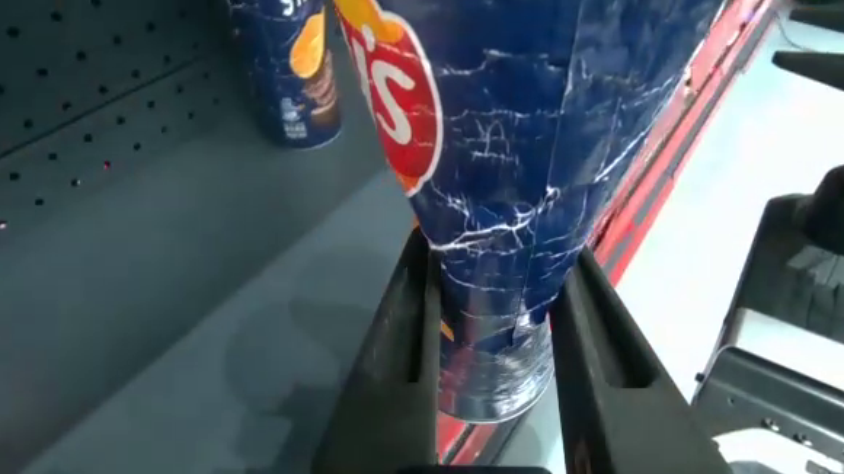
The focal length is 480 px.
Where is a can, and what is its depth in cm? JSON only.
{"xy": [281, 25], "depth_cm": 30.2}
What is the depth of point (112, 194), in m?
0.343
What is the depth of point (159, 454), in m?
0.245
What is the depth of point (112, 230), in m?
0.324
